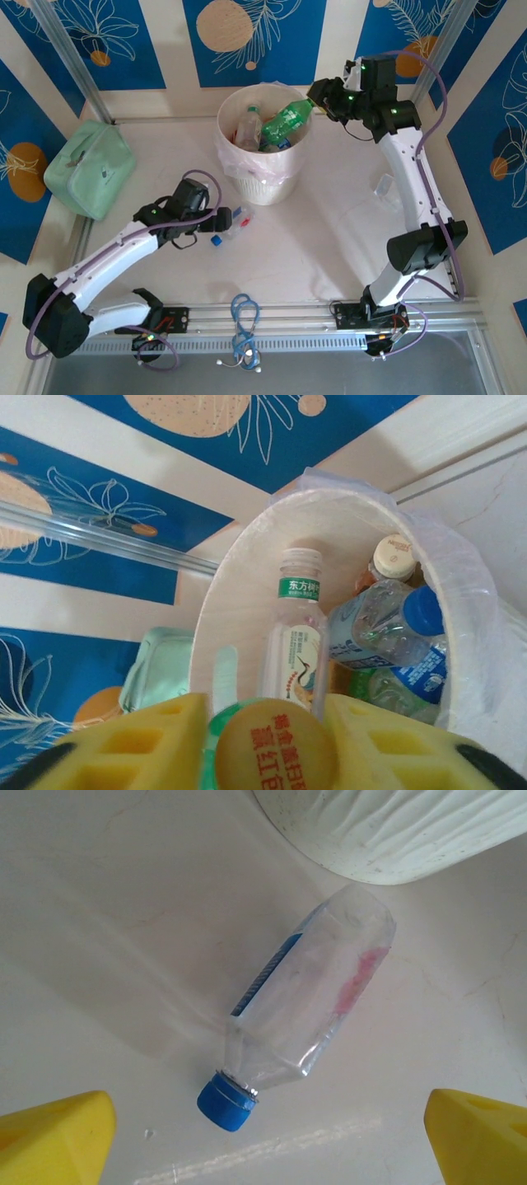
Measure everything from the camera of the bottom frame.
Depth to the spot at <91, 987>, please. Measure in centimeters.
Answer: 19.9 centimeters
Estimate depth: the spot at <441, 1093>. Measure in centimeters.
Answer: 8.7 centimeters
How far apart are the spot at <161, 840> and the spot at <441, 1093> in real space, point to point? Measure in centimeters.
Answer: 21.7 centimeters
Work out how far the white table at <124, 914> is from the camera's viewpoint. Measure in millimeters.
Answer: 208 millimeters
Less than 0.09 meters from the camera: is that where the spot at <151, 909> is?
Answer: nope
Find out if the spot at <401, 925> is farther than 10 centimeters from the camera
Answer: yep
